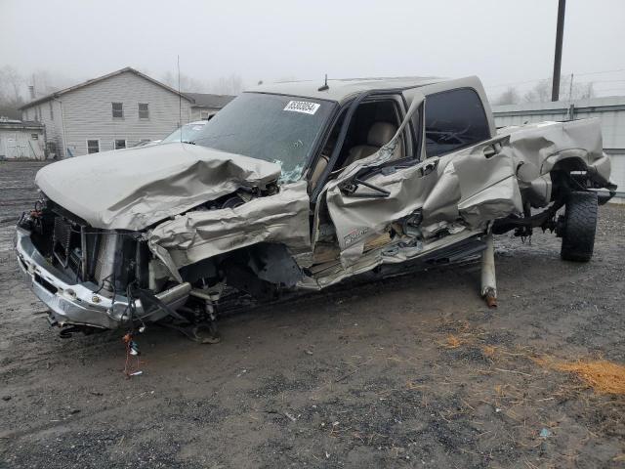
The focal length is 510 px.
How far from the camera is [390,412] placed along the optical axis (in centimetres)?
336

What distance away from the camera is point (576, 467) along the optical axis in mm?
2842

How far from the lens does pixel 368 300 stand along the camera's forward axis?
17.9ft

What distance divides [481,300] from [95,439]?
4.05m

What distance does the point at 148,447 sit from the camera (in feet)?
9.77

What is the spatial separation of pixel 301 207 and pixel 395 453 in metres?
1.84

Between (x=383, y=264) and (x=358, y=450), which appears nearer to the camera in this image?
(x=358, y=450)

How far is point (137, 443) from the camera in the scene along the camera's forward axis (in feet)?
9.87

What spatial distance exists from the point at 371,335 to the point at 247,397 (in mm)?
1443

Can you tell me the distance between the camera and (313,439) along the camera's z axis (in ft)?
10.1

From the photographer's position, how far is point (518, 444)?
3.04 meters

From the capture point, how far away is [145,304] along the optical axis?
352 centimetres

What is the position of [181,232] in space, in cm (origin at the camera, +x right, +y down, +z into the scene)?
(-87, -2, 339)

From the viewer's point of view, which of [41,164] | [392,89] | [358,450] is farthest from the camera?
[41,164]

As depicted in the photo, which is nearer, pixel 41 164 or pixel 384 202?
pixel 384 202

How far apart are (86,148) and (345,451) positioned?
114 feet

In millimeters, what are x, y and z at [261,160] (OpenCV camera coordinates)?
(-426, -613, 4273)

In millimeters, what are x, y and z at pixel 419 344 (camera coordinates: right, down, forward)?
(920, 946, 4422)

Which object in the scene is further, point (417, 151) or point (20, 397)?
point (417, 151)

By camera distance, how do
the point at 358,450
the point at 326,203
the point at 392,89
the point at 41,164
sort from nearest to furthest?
the point at 358,450 → the point at 326,203 → the point at 392,89 → the point at 41,164

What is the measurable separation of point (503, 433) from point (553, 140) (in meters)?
4.15

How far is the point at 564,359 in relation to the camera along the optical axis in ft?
13.7

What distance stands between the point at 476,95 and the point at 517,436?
151 inches
